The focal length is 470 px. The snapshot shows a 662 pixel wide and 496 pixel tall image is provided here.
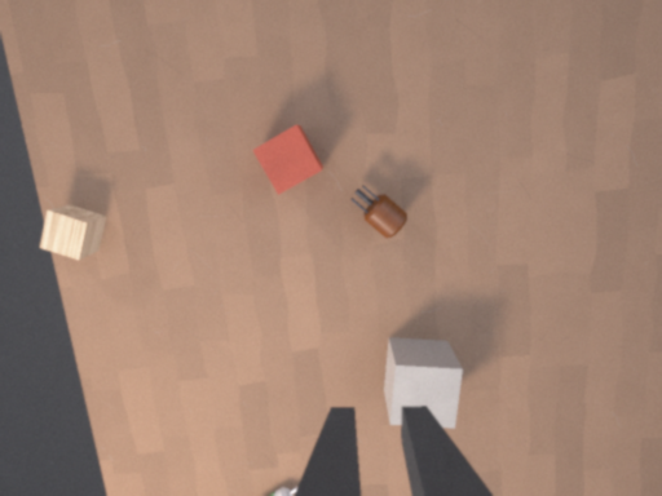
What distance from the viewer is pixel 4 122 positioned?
1.171 metres

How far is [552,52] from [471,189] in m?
0.115

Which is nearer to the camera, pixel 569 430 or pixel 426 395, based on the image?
pixel 426 395

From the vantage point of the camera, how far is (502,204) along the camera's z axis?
37.7 cm

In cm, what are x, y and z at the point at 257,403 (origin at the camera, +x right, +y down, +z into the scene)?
(-6.5, 14.0, 42.2)

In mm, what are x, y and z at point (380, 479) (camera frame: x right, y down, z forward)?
(46, 216, 438)

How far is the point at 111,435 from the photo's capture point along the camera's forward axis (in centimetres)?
43.2

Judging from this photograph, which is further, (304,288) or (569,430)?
(569,430)

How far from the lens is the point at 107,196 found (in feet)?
1.249

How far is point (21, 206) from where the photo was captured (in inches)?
48.01

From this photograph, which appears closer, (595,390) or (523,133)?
(523,133)

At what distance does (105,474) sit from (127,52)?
1.231ft

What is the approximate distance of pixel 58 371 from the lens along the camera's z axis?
1327mm

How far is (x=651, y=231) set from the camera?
1.249ft

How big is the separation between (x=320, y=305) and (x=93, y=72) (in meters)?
0.253

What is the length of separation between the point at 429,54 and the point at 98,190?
0.919 ft

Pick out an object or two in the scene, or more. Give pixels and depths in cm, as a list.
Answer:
- cube [422, 379]: 35.8 cm
- block [288, 159]: 33.6 cm
- plug [382, 213]: 34.7 cm

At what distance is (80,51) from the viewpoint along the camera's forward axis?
0.355m
